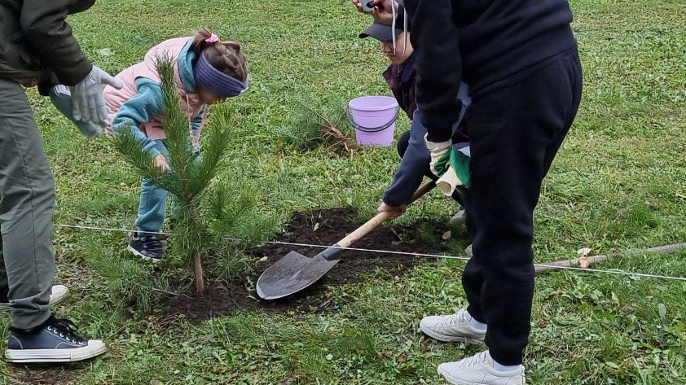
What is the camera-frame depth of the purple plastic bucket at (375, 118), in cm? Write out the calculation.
Edges: (374, 95), (374, 146)
Physical size parallel to the image plane ≈ 27.3 cm
Size in pixels = 146 − 95 = 51 px
Focal length ≈ 950 px
Depth = focal length × physical size ÷ size in pixels = 950 × 27.3 ÷ 51 = 508.5 cm
